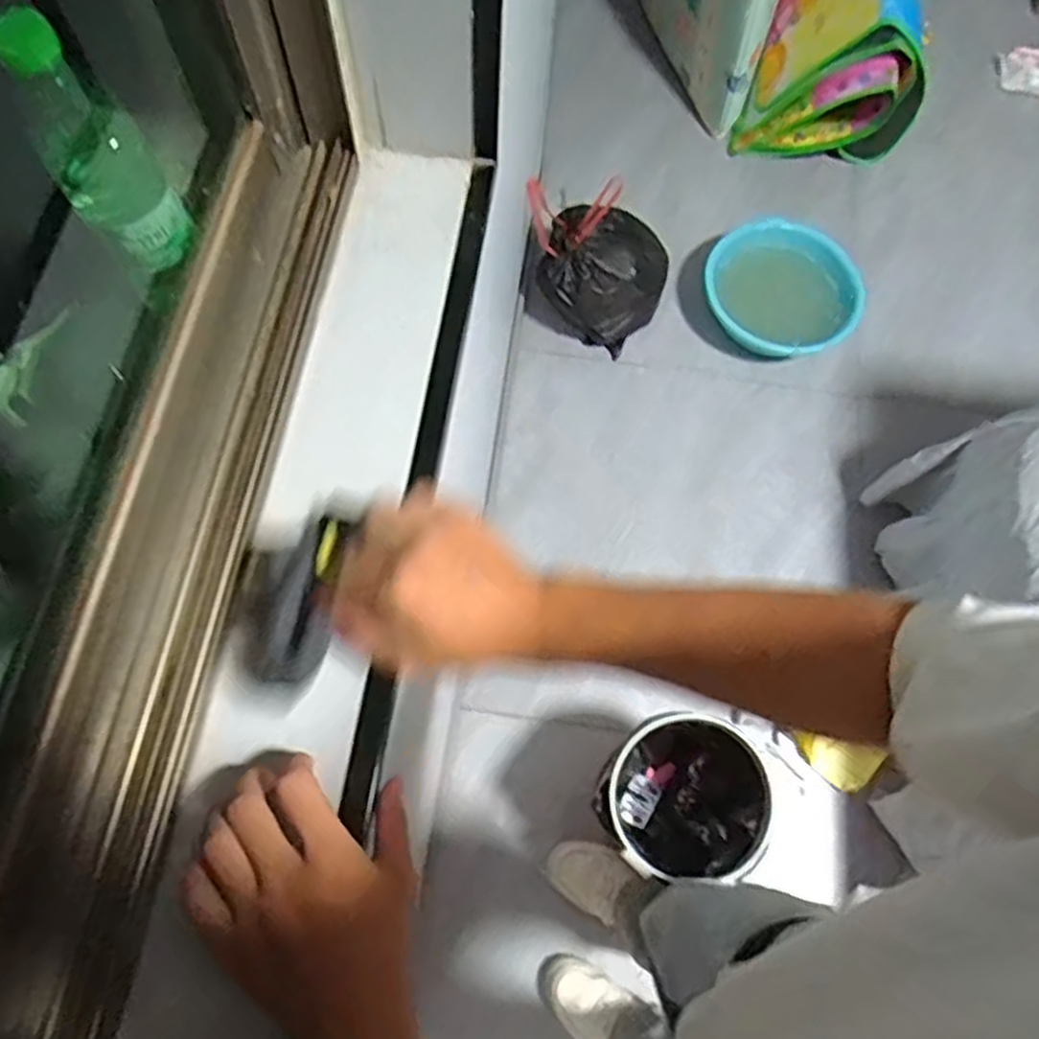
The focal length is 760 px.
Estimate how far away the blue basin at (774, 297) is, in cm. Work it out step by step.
Opposite edges: (703, 290), (866, 291)
Real span ≈ 36.7 cm
Apparent span = √((866 - 703)² + (291 - 290)²) = 163 px
Distance from the camera = focal length · real span / apparent span = 760 · 36.7 / 163 = 171.1 cm
